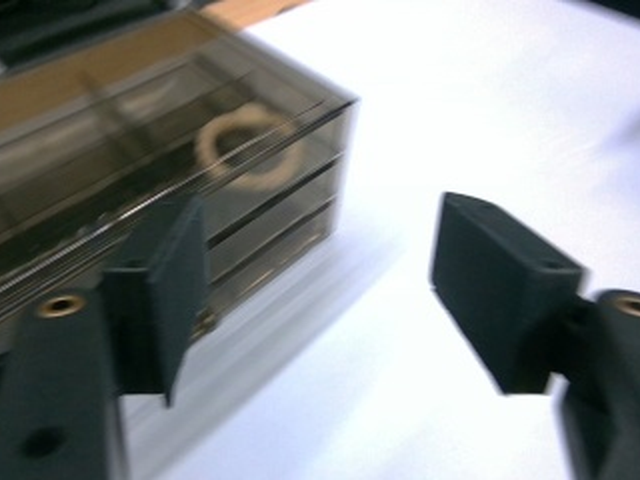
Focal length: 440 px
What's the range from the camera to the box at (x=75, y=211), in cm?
26.1 centimeters.
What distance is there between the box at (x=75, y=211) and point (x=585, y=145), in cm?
39.7 centimeters.
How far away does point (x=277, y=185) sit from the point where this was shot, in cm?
21.0 centimeters.
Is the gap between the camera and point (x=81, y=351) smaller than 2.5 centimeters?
No.
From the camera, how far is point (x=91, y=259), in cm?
14.9 centimeters.
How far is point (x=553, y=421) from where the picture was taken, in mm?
232 millimeters.
